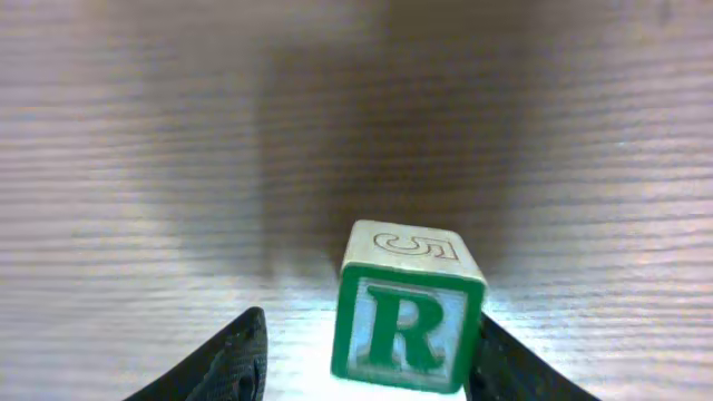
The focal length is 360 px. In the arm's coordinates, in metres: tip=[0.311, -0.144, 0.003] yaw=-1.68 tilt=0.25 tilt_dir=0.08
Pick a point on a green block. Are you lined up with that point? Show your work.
Green block: pixel (412, 289)
Spot straight below the gripper: (355, 329)
Error right in the image ≈ 0.013 m
Error up in the image ≈ 0.020 m
Image right, in the arm's axes = (cos(yaw), sin(yaw)) = (cos(-1.68), sin(-1.68)) = (-0.109, -0.994)
Image up, in the arm's axes = (-sin(yaw), cos(yaw)) = (0.994, -0.109)
Move = error right × image right + error up × image up = 0.013 × (-0.109, -0.994) + 0.020 × (0.994, -0.109) = (0.018, -0.015) m
New position = tip + move = (0.311, -0.144) + (0.018, -0.015) = (0.329, -0.159) m
Length of the move = √(0.018² + (-0.015)²) = 0.023 m
Lined up (within 0.02 m)? 0.023 ≥ 0.02, so no
